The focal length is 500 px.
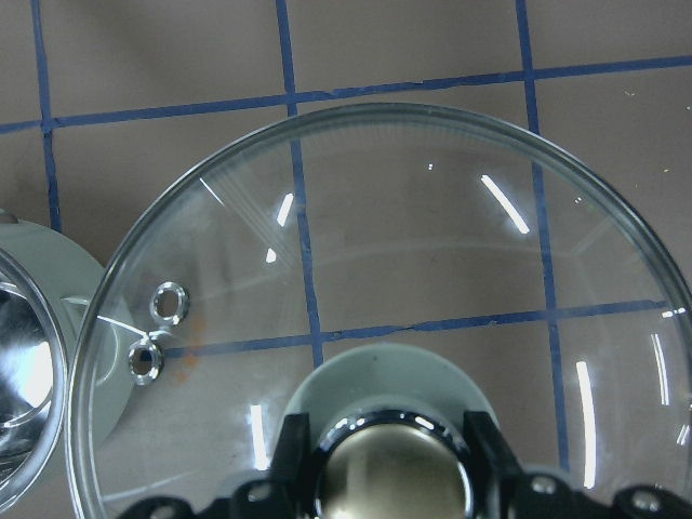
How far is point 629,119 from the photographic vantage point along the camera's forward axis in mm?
493

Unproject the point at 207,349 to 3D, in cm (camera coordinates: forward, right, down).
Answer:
(47.9, -13.4, 8.6)

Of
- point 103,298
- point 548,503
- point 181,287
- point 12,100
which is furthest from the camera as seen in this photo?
point 12,100

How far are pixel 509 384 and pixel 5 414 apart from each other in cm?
47.3

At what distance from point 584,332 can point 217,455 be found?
371mm

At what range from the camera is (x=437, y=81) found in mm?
493

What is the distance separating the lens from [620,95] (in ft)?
1.617

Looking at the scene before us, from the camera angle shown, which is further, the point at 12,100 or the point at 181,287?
the point at 12,100

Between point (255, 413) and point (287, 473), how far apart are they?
0.365 metres

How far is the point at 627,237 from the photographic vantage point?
0.613 ft

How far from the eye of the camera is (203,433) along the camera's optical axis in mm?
470

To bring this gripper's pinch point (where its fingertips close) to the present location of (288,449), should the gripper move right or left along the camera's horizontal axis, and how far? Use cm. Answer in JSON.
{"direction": "left", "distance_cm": 2.8}

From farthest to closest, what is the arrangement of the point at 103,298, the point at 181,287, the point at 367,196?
the point at 367,196
the point at 181,287
the point at 103,298

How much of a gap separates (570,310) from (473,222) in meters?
0.134

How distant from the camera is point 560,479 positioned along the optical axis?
0.113 meters

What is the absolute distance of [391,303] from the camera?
49.8 cm

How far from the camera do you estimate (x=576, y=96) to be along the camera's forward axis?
0.493m

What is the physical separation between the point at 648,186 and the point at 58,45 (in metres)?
0.596

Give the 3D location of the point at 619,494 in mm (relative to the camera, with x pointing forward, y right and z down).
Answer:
(107, 58, 50)

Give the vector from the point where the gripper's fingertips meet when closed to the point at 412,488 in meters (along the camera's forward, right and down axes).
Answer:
(-0.033, 0.004, 0.000)

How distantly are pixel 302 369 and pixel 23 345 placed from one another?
0.837 ft

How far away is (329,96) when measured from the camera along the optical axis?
49.3 centimetres

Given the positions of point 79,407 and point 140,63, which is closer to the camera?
point 79,407

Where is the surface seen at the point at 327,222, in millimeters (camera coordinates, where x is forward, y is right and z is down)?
(467, -20, -35)

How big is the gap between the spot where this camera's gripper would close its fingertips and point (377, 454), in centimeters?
3.2

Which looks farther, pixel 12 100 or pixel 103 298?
pixel 12 100

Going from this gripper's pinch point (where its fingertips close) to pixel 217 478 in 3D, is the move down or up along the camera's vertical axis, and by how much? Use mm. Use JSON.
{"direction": "down", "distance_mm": 139}
